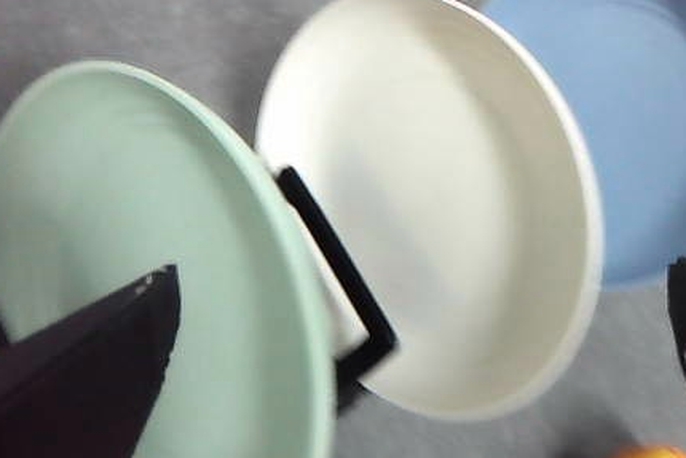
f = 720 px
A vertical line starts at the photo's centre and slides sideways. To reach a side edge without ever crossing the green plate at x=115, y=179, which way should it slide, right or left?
right
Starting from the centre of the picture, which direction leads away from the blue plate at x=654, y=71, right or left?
left
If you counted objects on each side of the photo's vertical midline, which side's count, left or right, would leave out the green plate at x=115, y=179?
right
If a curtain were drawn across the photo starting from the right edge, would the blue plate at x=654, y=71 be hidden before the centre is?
yes
